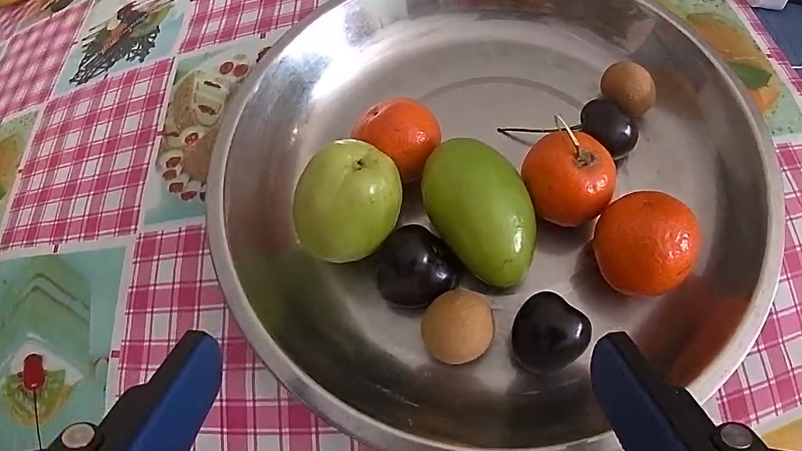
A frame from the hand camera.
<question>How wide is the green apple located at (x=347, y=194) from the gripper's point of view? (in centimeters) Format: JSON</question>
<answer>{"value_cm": 3.5}</answer>
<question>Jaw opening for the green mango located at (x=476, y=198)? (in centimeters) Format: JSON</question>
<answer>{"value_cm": 3.3}</answer>
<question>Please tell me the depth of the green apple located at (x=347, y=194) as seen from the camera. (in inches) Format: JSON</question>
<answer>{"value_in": 5.8}</answer>
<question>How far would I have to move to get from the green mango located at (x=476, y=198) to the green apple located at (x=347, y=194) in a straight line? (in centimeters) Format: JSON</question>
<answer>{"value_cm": 4.3}</answer>
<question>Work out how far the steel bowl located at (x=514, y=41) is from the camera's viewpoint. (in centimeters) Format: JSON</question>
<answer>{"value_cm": 23.0}</answer>
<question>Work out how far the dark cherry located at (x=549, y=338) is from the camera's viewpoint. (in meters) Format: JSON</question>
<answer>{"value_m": 0.145}</answer>
